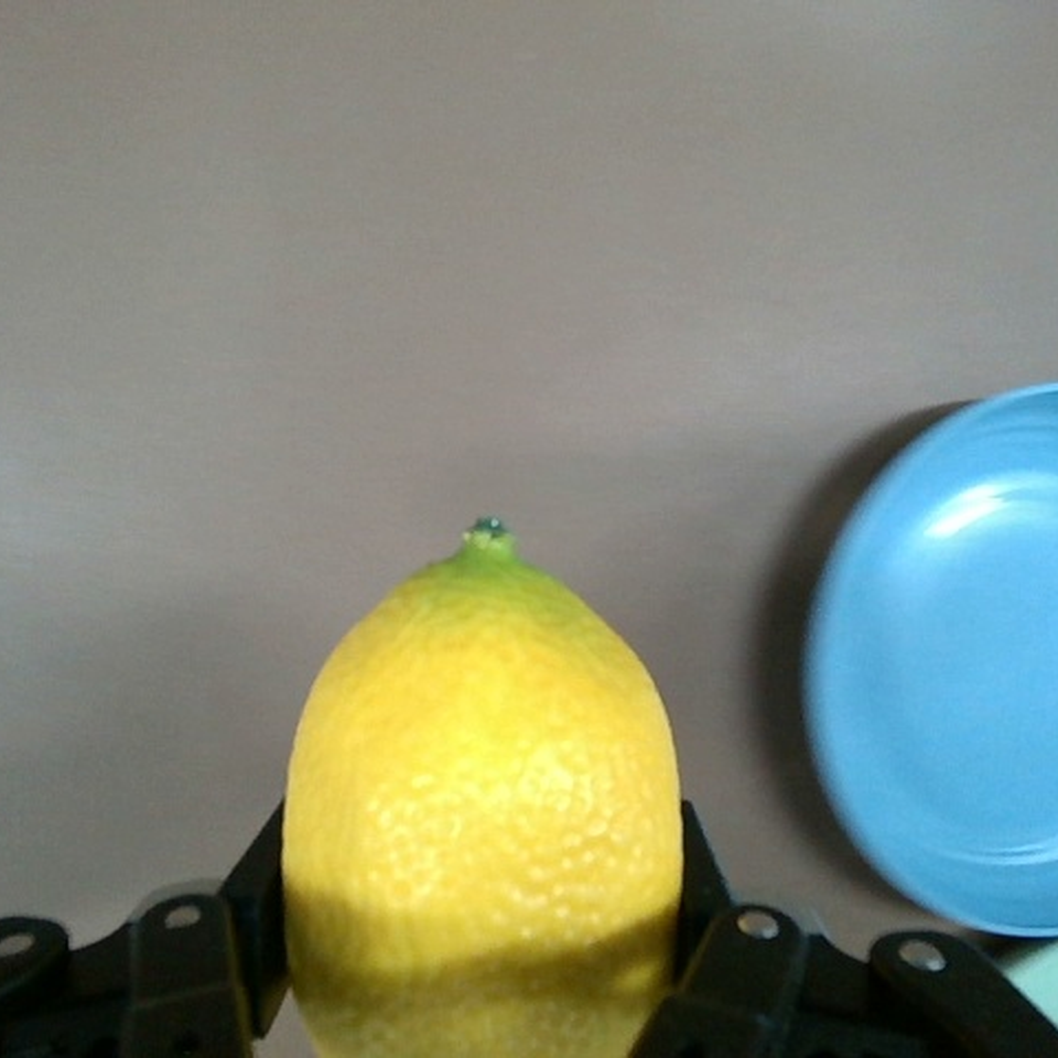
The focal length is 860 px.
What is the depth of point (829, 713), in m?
0.288
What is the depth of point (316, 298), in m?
0.269
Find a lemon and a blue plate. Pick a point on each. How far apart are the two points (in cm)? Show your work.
Lemon: at (483, 832), depth ≈ 11.4 cm
Blue plate: at (1023, 649), depth ≈ 31.9 cm
Gap across the image ≈ 18.9 cm
Depth gap = 31.9 − 11.4 = 20.5 cm
Straight-line distance = √(gap across the image² + depth gap²) = √(18.9² + 20.5²) = 27.9 cm
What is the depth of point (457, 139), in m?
0.275
